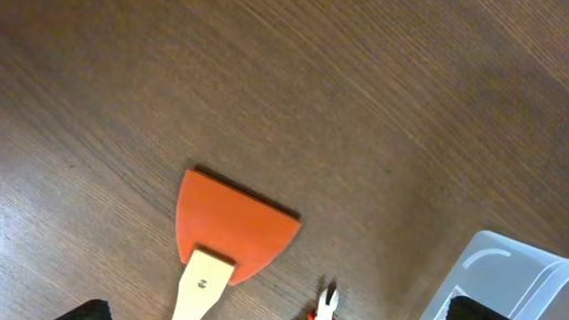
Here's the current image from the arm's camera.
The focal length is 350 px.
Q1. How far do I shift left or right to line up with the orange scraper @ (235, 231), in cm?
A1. From here, 3.6 cm to the left.

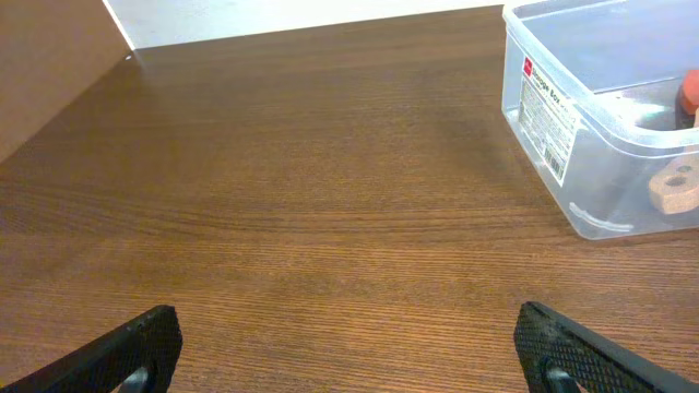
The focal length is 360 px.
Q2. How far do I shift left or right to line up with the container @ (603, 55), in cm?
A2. From here, 22.4 cm to the right.

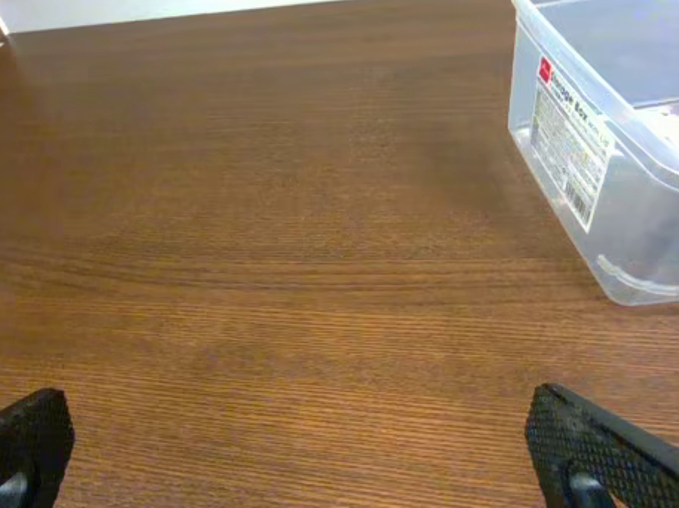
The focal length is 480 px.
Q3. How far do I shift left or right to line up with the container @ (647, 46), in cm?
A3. From here, 22.2 cm to the right.

